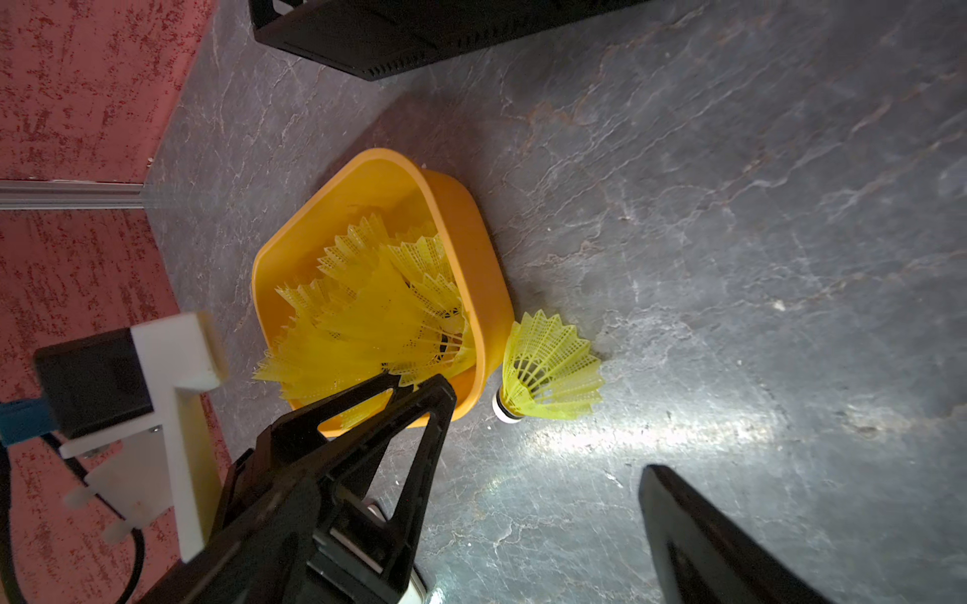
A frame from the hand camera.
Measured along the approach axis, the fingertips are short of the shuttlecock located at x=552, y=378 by 10.7 centimetres.
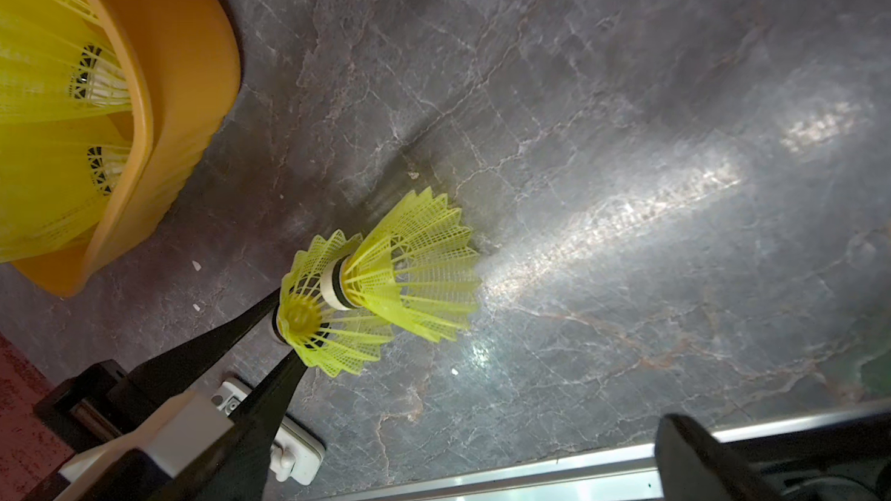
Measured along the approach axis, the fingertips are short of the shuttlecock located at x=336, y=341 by 9.6 centimetres.
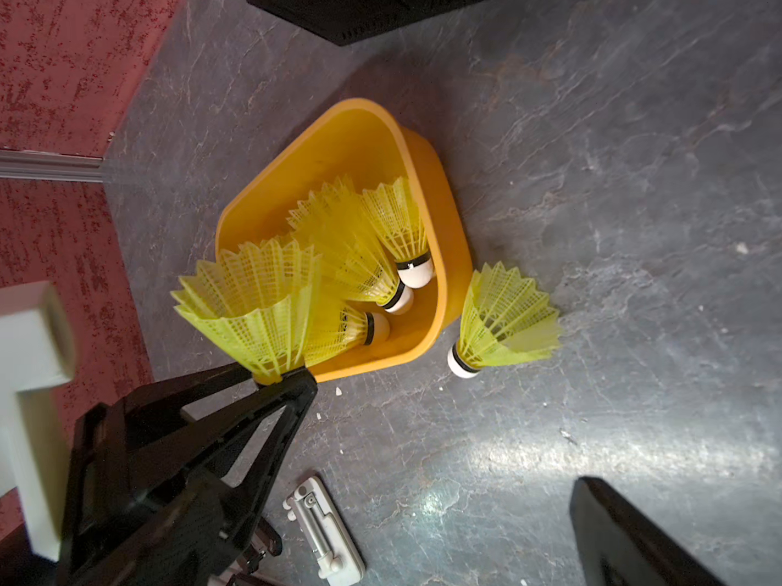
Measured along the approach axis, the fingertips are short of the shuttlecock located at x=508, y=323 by 12.9 centimetres.
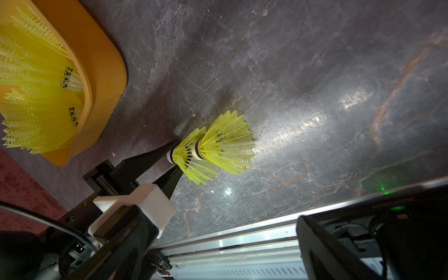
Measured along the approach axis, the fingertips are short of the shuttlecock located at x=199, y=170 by 12.4 centimetres.
